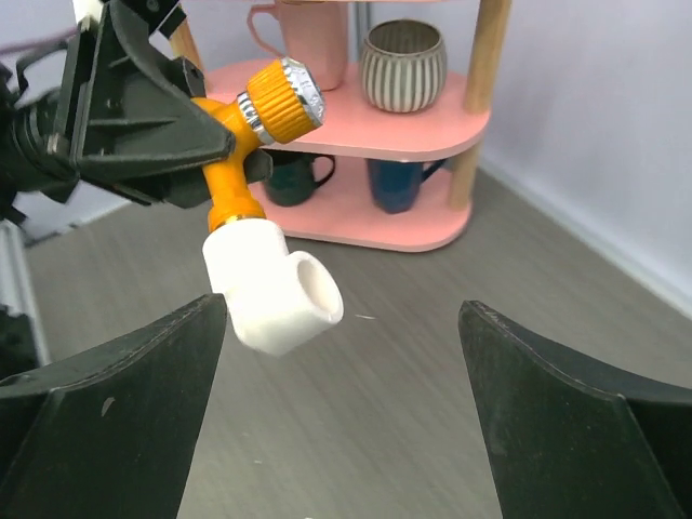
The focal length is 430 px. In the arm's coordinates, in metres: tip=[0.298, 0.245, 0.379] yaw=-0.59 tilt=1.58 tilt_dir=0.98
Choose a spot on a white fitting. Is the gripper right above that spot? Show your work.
White fitting: pixel (282, 296)
Going straight down, the gripper lands at: (359, 506)
Error right in the image ≈ -0.023 m
Error up in the image ≈ 0.011 m
Image right, in the arm's axes = (cos(yaw), sin(yaw)) = (cos(-0.59), sin(-0.59)) = (0.831, -0.556)
Image up, in the arm's axes = (-sin(yaw), cos(yaw)) = (0.556, 0.831)
Move = error right × image right + error up × image up = -0.023 × (0.831, -0.556) + 0.011 × (0.556, 0.831) = (-0.013, 0.022) m
Target = tip + move = (0.298, 0.245) + (-0.013, 0.022) = (0.285, 0.267) m
Distance to move = √((-0.013)² + 0.022²) = 0.026 m
Lined up (within 0.02 m)? 0.026 ≥ 0.02, so no
